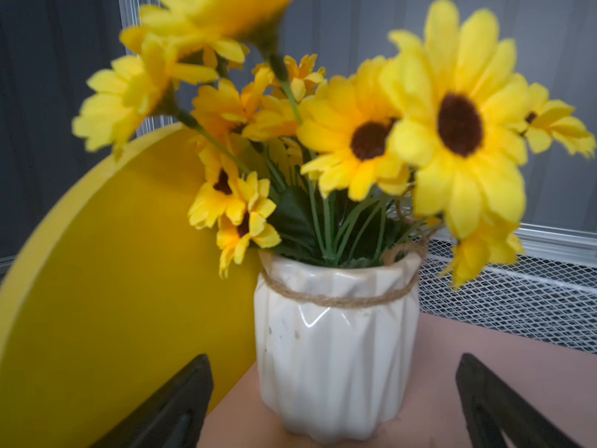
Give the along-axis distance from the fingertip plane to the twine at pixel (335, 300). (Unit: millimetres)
12
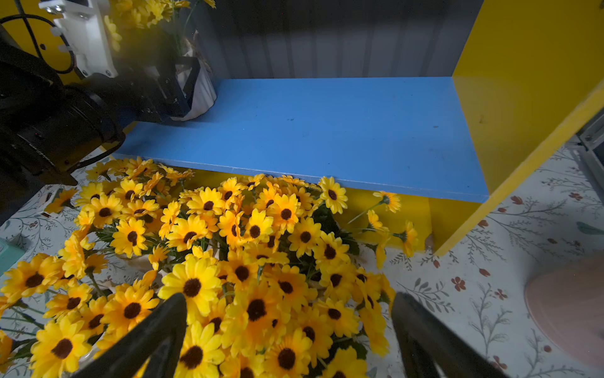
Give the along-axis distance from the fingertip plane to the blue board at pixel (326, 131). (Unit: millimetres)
222
